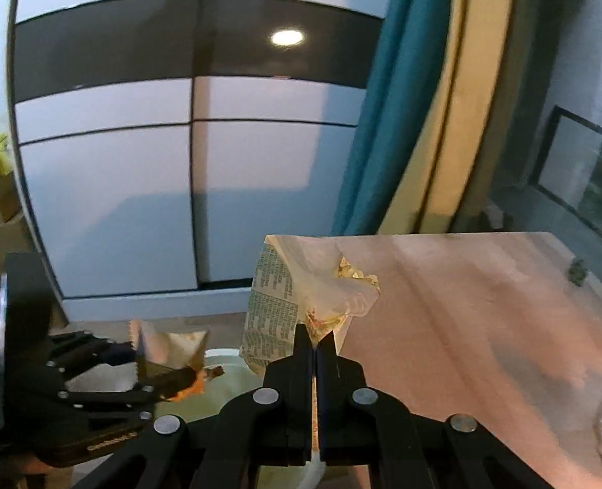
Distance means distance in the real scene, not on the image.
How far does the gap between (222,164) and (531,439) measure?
0.909 m

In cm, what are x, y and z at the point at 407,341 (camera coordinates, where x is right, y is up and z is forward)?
(9.3, -8.5, 25.6)

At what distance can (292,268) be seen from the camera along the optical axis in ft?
0.458

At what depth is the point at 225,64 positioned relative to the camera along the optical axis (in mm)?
711

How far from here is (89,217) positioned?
805mm

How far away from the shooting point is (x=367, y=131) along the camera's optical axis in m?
0.778

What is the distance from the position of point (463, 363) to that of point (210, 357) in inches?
11.60

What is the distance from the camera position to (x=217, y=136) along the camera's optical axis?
0.823 meters

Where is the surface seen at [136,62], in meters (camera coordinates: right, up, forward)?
(-0.414, 0.459, 0.615)

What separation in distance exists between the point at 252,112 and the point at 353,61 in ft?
1.071

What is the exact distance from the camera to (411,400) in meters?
0.208

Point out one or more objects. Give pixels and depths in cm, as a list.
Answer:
- wooden table (493, 325): 28.2 cm
- teal curtain (395, 95): 61.7 cm
- pale printed plastic bag (298, 305): 13.2 cm

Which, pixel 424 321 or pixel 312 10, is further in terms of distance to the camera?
pixel 312 10

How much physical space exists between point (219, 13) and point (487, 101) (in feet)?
2.160

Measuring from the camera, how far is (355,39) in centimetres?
74.8

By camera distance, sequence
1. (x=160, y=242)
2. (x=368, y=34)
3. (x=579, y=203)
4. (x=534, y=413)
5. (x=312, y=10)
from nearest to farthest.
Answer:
(x=534, y=413)
(x=312, y=10)
(x=368, y=34)
(x=160, y=242)
(x=579, y=203)

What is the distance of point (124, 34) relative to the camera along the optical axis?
1.836 ft

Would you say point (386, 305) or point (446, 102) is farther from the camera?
point (446, 102)
